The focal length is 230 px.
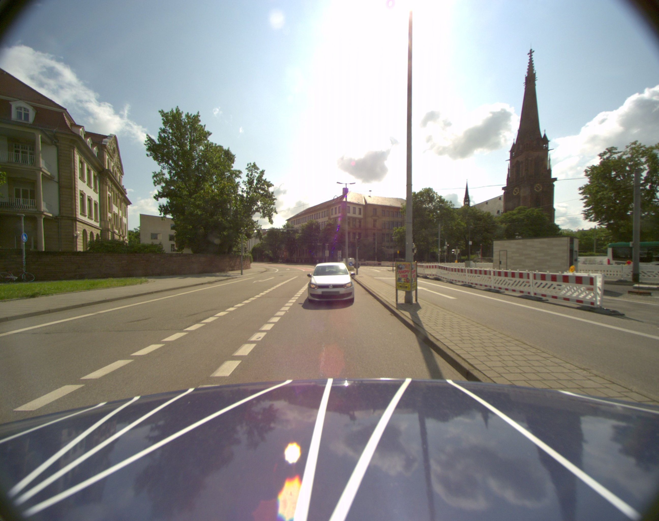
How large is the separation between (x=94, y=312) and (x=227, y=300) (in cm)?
440

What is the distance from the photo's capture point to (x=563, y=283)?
787cm

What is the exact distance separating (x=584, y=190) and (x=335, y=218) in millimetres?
55904

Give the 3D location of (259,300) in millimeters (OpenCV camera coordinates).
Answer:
(-3053, 1604, 9972)

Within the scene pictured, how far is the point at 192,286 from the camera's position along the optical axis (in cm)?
1540

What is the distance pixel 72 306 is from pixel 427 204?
69.6 m

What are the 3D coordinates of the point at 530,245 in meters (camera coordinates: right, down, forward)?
(12.61, -1.13, 14.59)

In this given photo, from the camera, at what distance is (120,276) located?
20207mm

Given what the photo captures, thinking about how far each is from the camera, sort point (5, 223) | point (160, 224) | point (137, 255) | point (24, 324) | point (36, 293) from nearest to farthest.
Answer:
1. point (24, 324)
2. point (36, 293)
3. point (137, 255)
4. point (5, 223)
5. point (160, 224)

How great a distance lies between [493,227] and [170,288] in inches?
2714

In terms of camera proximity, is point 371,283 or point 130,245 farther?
point 130,245

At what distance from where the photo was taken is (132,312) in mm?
8038

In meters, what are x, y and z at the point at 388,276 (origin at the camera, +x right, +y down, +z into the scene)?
(5.54, 1.28, 22.17)

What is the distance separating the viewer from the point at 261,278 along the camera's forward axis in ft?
72.4

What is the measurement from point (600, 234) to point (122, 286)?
219ft

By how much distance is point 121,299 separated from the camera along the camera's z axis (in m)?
10.4

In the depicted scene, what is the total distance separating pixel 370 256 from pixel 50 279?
59741mm

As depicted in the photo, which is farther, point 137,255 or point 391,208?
point 391,208

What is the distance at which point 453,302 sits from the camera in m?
8.48

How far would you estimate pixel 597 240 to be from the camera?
1651 inches

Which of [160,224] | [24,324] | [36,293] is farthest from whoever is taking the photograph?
[160,224]

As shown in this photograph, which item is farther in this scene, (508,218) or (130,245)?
(508,218)

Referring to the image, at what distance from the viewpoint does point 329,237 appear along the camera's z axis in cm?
6412
